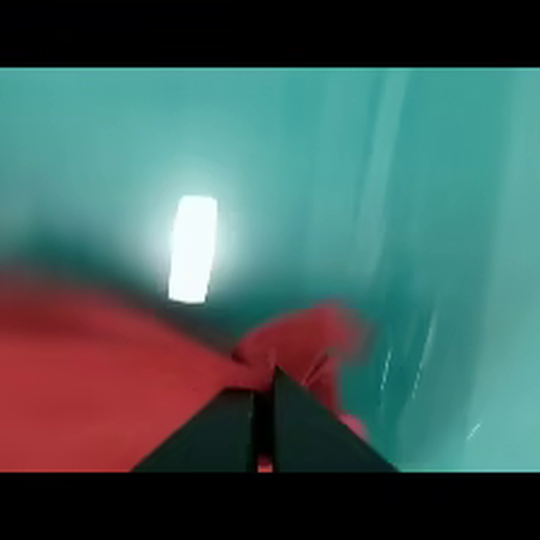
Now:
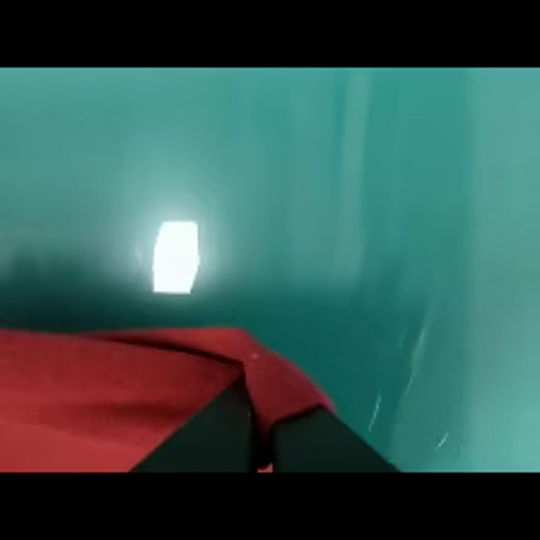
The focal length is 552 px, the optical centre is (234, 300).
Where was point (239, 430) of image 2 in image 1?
on the gripper
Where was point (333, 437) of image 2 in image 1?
on the gripper
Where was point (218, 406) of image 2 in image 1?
on the gripper
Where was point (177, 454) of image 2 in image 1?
on the gripper
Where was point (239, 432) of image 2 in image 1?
on the gripper
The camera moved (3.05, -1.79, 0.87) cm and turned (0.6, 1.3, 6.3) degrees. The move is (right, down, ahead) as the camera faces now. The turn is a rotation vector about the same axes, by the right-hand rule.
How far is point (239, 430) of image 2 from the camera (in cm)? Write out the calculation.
Match in image 1: it moves with the camera, so can't triangulate
Estimated depth ≈ 12.6 cm
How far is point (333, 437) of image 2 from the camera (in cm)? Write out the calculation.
Match in image 1: it moves with the camera, so can't triangulate
Estimated depth ≈ 12.0 cm
